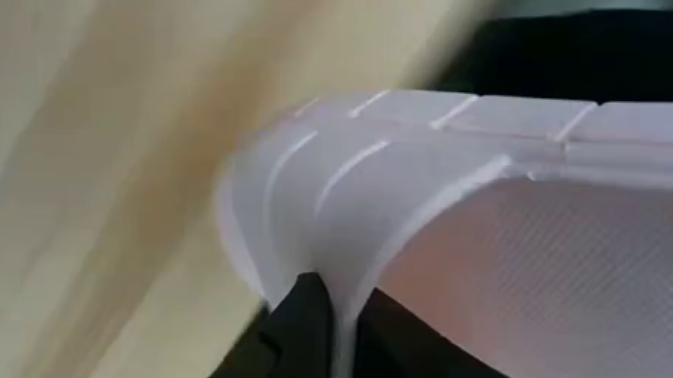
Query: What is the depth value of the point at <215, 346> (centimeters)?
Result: about 25.2 centimeters
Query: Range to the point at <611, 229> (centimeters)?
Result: about 12.4 centimeters
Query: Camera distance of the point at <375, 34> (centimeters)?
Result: about 23.8 centimeters
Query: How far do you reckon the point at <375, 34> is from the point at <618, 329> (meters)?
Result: about 0.163 meters
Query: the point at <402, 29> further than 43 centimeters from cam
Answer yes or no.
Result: no
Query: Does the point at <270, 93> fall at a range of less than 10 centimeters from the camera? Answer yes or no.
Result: no
